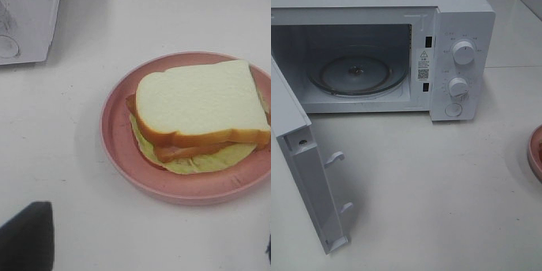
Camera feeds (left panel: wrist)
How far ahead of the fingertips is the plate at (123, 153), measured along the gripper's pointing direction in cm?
About 28.7 cm.

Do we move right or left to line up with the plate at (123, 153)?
Left.

